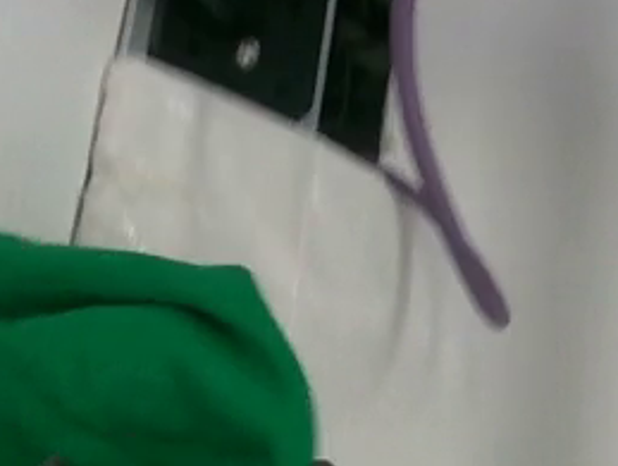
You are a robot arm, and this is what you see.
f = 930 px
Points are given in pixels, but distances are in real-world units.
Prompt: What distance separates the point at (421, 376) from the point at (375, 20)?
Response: 16.0 centimeters.

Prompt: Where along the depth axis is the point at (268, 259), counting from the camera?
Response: 36.5 centimeters.

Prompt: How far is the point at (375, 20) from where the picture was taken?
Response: 43.4 centimeters.

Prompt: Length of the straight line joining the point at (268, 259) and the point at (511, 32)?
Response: 19.8 centimeters.

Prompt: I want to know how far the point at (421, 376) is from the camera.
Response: 39.3 centimeters.

